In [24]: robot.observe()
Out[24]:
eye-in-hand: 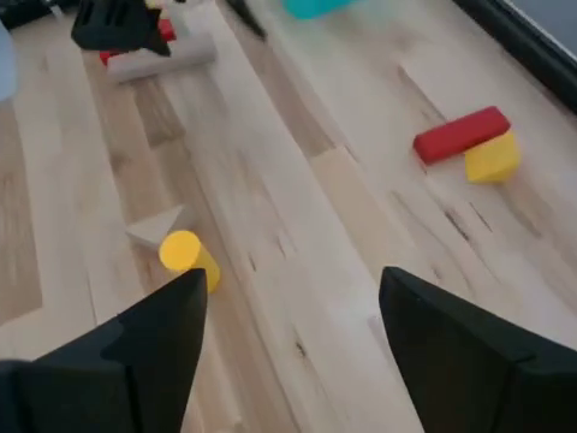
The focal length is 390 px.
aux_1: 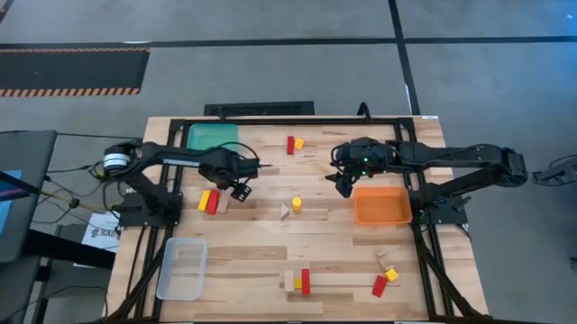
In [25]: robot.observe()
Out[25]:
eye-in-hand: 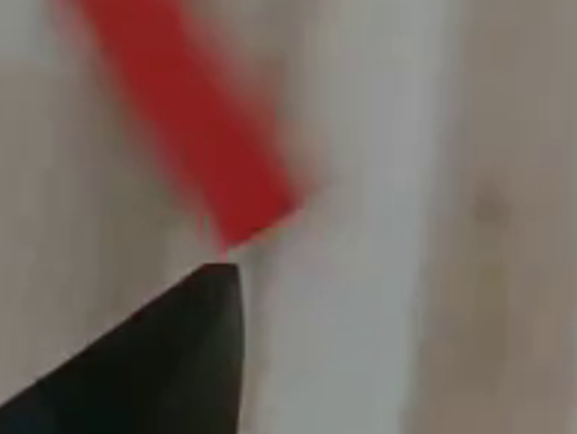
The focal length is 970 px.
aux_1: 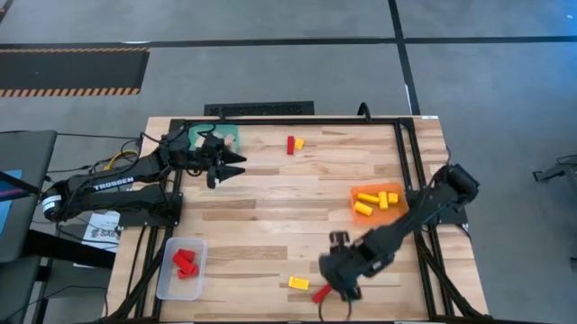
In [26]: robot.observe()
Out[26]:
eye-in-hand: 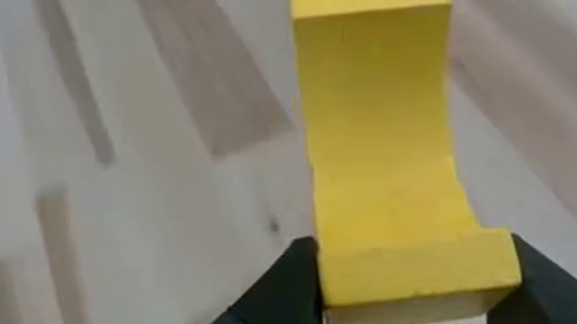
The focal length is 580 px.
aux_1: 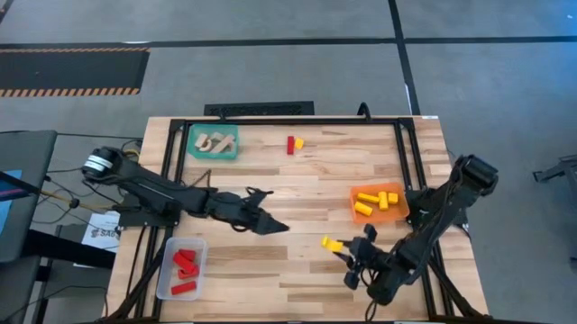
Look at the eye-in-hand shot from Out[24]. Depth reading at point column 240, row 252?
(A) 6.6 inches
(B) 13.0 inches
B
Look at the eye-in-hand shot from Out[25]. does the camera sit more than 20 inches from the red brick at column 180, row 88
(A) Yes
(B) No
B
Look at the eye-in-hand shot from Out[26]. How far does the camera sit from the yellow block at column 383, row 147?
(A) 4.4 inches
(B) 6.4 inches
A
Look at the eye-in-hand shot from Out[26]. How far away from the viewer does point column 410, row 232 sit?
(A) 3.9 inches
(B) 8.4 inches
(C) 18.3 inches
A
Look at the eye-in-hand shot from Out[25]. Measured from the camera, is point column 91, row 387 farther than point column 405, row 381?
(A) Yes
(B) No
B
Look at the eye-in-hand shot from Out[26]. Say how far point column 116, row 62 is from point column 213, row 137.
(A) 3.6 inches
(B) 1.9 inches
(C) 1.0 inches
A
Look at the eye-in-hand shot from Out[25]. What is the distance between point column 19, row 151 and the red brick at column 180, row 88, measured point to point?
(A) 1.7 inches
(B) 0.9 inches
A
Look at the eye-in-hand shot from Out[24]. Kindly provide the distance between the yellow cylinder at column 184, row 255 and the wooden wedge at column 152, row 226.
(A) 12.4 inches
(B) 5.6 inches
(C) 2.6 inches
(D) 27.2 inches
C
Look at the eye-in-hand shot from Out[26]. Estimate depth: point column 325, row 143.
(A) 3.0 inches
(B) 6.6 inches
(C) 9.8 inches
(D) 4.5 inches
D
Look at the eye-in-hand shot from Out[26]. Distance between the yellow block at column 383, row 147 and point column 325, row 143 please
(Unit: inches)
0.5 inches
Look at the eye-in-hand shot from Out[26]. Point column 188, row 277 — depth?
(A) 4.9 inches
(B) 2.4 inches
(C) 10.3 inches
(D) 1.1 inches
C
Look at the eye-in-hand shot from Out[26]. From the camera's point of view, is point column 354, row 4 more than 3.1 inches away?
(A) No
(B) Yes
B
